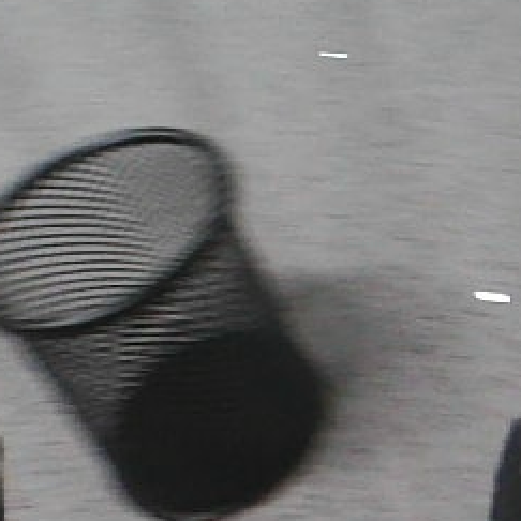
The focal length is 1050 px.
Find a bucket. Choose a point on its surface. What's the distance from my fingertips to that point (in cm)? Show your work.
Where the fingertips would meet: at (258, 505), depth: about 11.7 cm
Bucket: at (142, 318), depth: about 28.2 cm
Forward = object depth - fingertip depth = 28.2 - 11.7 = 16.5 cm
Right of the fingertips: about -3.0 cm
Down from the fingertips: about -0.5 cm
Distance = sqrt(forward^2 + right^2 + down^2) = sqrt(16.5^2 + (-3.0)^2 + (-0.5)^2) = 16.8 cm
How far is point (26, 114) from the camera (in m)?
0.591
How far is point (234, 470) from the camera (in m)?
0.327
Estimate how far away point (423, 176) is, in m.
0.432
